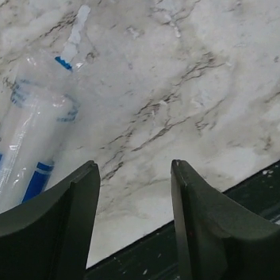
Looking at the gripper, is the blue-and-white tube @ <24, 144> off to its left or its right? -> left
what depth is the blue-and-white tube @ <24, 144> at
(Unit: inches) -> 6.3
